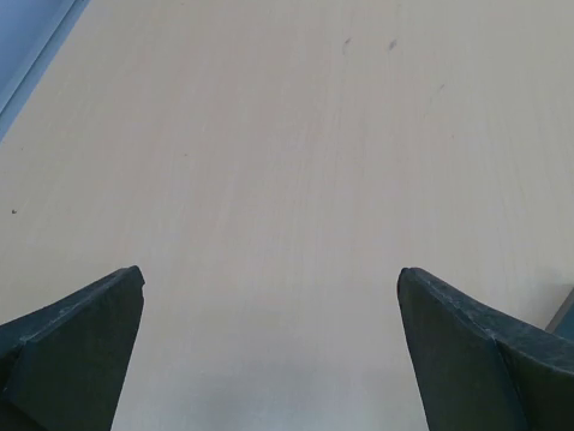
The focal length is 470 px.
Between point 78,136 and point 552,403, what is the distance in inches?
11.97

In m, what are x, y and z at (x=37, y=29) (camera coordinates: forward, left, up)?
(0.401, 0.213, 0.159)

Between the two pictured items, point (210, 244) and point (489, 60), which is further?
point (489, 60)

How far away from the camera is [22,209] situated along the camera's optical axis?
0.272 meters

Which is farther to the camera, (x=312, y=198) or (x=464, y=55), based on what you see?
(x=464, y=55)

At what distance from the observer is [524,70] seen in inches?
12.71

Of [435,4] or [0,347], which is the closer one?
[0,347]

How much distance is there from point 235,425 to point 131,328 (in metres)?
0.089

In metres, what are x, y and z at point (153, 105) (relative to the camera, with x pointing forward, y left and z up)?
(0.317, 0.090, 0.074)

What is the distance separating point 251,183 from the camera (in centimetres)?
27.7

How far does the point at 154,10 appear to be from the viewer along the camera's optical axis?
1.244 feet

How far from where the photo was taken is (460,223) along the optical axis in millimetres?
256

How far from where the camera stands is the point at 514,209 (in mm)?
259

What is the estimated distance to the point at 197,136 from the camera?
0.981 feet

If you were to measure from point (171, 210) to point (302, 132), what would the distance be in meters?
0.095

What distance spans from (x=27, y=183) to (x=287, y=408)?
0.204m

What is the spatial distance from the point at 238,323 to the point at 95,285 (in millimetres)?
112

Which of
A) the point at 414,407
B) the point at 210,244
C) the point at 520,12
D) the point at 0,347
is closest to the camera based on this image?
the point at 0,347

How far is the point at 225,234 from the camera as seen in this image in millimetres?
257

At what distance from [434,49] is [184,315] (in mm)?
253

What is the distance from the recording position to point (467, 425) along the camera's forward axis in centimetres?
9.5

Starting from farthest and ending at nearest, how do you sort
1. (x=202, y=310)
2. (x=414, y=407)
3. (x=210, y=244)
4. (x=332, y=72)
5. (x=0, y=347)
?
(x=332, y=72) → (x=210, y=244) → (x=202, y=310) → (x=414, y=407) → (x=0, y=347)

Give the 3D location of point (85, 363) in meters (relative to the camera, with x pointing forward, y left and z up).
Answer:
(0.109, 0.047, -0.035)
